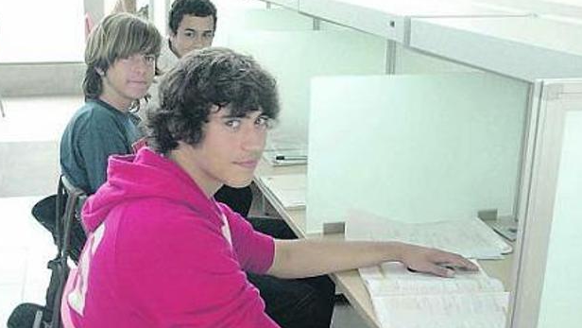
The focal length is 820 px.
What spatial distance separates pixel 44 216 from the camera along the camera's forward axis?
2.13 metres

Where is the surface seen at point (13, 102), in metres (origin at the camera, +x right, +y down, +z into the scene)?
(-2.16, -0.48, 6.32)

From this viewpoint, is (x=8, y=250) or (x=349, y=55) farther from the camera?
(x=8, y=250)

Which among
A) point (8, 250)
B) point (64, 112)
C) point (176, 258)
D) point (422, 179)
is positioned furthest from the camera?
point (64, 112)

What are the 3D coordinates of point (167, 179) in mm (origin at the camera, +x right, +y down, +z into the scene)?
(-197, 24, 1302)

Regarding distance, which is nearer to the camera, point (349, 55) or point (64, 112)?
point (349, 55)

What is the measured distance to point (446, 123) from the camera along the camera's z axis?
2.01m

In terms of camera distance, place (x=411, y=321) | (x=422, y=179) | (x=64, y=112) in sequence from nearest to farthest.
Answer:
(x=411, y=321) → (x=422, y=179) → (x=64, y=112)

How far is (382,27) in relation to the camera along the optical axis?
1.63 m

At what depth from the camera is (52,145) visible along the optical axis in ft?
17.0

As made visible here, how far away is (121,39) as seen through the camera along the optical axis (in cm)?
224

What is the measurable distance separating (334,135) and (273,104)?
54 centimetres

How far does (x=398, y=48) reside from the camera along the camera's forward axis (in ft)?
8.61

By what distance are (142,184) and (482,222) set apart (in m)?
1.04

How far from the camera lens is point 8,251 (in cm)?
345

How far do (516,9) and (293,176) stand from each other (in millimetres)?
927

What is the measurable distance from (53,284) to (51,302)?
0.11 metres

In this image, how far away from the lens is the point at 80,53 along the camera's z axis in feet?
21.9

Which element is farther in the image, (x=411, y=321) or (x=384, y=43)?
(x=384, y=43)

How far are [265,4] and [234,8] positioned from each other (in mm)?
133

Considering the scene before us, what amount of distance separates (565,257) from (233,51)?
0.70 metres

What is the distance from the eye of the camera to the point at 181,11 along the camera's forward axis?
3140 millimetres

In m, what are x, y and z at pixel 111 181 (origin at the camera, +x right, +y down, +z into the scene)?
(-0.30, 0.03, 1.34)
